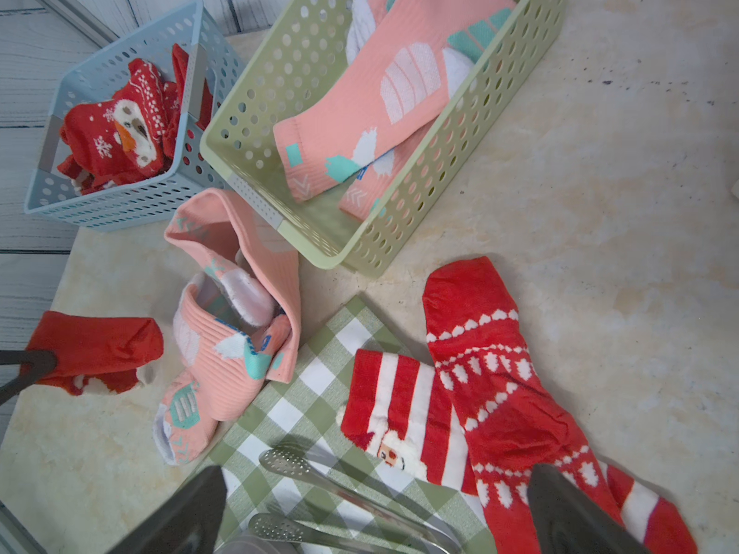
Depth to the point at (646, 508), please.
[A] 6 cm
[B] 18 cm
[C] 10 cm
[D] 3 cm
Answer: B
Is the point at (729, 43) less than 9 cm out from the lens?
[A] Yes
[B] No
Answer: B
How far is the point at (390, 321) away from the point at (269, 374)?
[A] 11 cm
[B] 22 cm
[C] 43 cm
[D] 85 cm
Answer: A
Has the point at (423, 432) got more than 30 cm of space between it and the camera?
[A] No
[B] Yes
Answer: A
Could you estimate how far the point at (585, 228) is from the camera?
[A] 12 cm
[B] 4 cm
[C] 7 cm
[D] 23 cm
Answer: D
